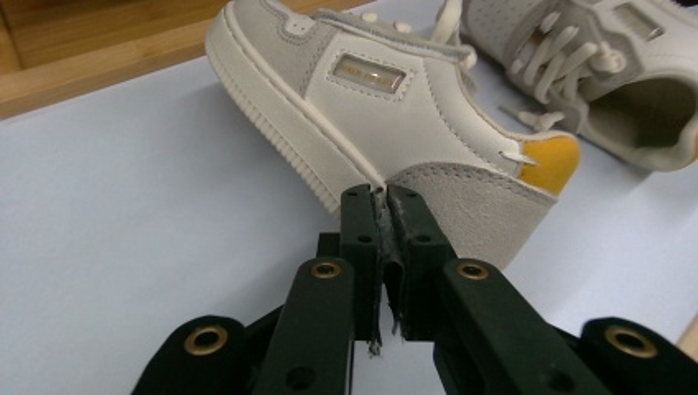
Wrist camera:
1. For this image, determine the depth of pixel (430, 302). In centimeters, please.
7.9
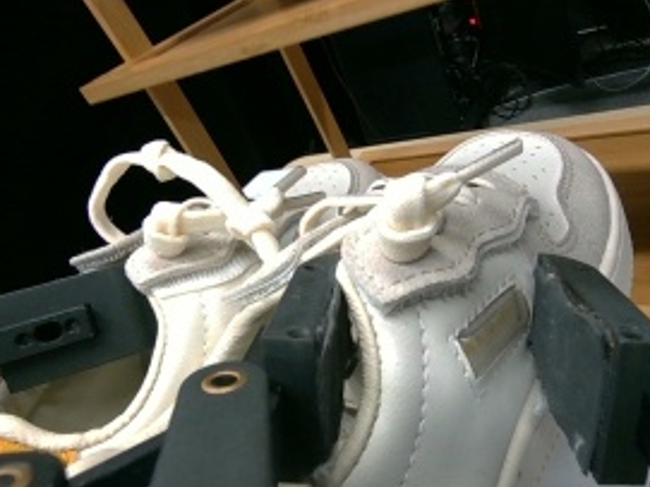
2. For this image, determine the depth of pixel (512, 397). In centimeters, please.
8.6
